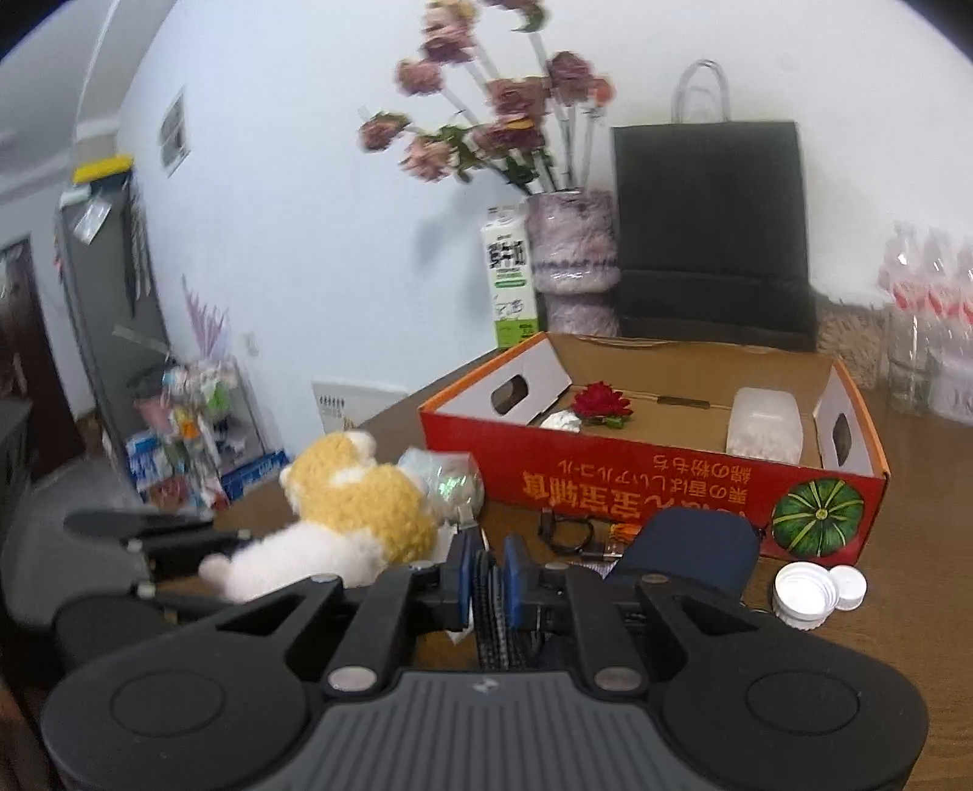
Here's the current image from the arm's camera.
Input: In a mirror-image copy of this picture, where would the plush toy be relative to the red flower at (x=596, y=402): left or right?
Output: right
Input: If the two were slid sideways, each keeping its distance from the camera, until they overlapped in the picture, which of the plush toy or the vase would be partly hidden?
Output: the vase
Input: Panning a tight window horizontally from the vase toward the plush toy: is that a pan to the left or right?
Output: left
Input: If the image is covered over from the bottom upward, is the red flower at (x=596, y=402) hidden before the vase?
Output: yes
